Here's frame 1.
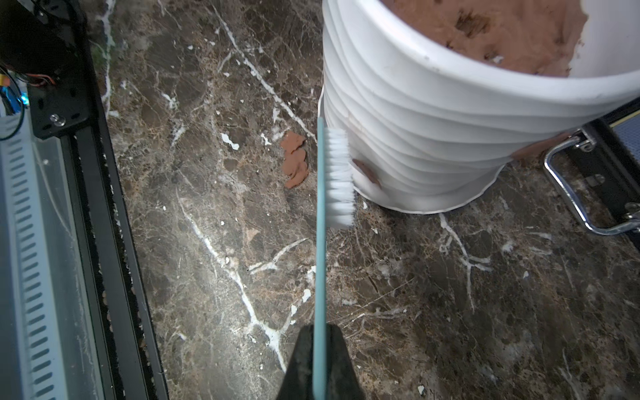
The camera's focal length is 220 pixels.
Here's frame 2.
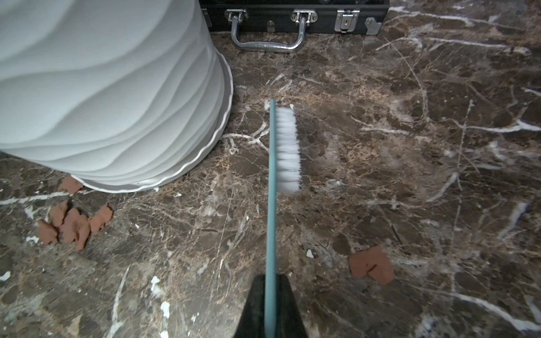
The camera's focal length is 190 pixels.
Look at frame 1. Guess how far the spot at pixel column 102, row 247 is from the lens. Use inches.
Estimated at 10.1 inches.
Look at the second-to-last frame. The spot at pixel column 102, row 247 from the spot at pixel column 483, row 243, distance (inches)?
Best guess: 16.9 inches.
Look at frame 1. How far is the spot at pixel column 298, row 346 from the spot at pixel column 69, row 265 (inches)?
About 12.5 inches.
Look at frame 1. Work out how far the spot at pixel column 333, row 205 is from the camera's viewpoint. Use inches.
Its depth is about 4.3 inches.
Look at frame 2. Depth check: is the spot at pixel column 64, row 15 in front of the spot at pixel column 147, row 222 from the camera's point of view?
Yes
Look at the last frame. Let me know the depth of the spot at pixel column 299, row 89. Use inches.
9.4 inches or so.
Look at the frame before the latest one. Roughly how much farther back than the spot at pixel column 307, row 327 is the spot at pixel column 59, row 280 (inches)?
6.1 inches.
